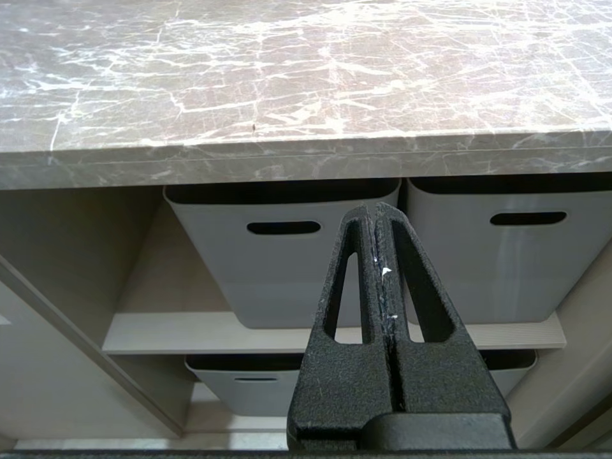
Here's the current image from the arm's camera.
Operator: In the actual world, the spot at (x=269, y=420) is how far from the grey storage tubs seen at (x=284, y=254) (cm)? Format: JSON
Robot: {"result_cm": 60.9}
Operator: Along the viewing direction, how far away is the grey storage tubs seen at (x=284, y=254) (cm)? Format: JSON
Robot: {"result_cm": 48.5}
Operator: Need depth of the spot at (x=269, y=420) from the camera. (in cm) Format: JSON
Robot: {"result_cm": 93.9}
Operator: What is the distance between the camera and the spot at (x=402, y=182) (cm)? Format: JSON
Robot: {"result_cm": 43.6}
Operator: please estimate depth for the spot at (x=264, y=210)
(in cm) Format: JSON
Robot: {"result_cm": 42.5}
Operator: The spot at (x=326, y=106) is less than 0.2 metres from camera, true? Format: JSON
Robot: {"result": false}
